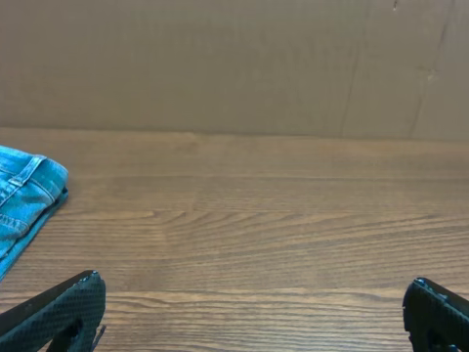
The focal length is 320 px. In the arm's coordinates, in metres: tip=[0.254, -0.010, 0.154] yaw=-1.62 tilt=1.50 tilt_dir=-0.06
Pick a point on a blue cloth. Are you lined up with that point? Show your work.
Blue cloth: pixel (5, 191)
Where the gripper would land if lowered straight down: below the picture
Offset right in the picture ≈ -0.245 m
Offset up in the picture ≈ 0.200 m
Picture right, in the arm's axes = (cos(yaw), sin(yaw)) = (cos(-1.62), sin(-1.62)) = (-0.049, -0.999)
Picture up, in the arm's axes = (-sin(yaw), cos(yaw)) = (0.999, -0.049)
Move = offset right · picture right + offset up · picture up = -0.245 · (-0.049, -0.999) + 0.200 · (0.999, -0.049) = (0.212, 0.235) m
New position = tip + move = (0.254, -0.010) + (0.212, 0.235) = (0.466, 0.225) m
Length of the move = √(0.212² + 0.235²) = 0.316 m
Lined up (within 0.02 m)? 0.316 ≥ 0.02, so no
